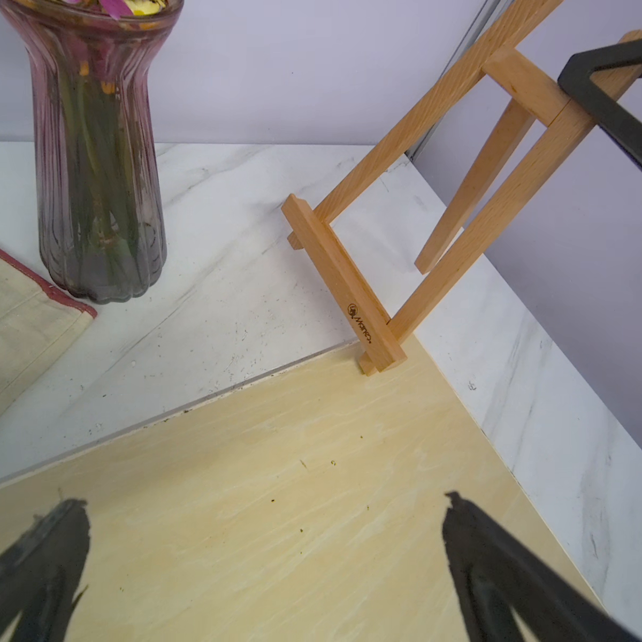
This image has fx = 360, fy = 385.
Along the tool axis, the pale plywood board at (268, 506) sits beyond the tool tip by 12 cm.
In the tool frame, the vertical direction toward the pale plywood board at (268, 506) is down.
